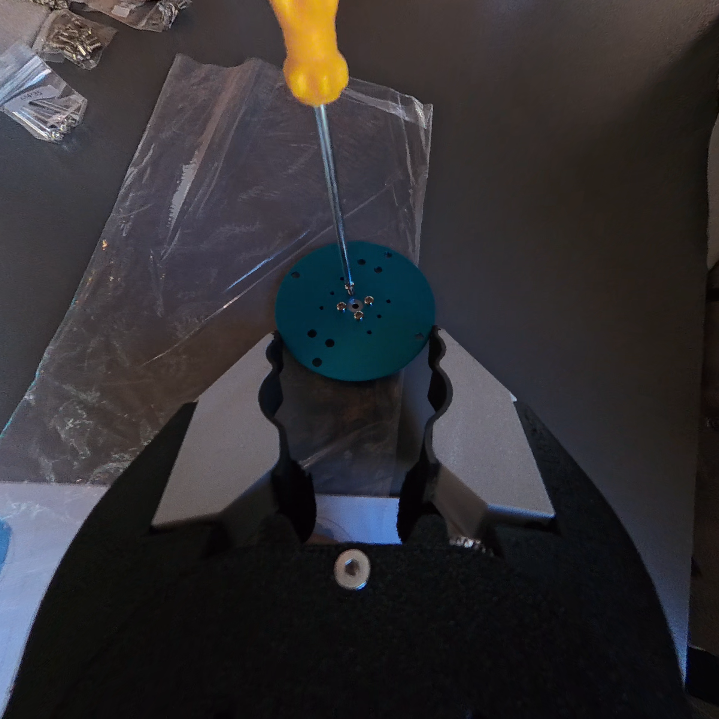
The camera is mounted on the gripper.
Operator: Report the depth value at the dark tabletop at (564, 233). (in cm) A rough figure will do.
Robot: 17
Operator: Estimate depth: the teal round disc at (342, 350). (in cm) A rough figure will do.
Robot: 14
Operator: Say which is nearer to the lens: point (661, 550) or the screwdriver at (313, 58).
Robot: screwdriver at (313, 58)
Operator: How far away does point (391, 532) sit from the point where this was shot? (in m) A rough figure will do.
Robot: 0.13
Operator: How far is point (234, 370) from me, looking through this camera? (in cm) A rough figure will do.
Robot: 10
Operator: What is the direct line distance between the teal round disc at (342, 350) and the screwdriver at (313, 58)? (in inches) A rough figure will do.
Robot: 4
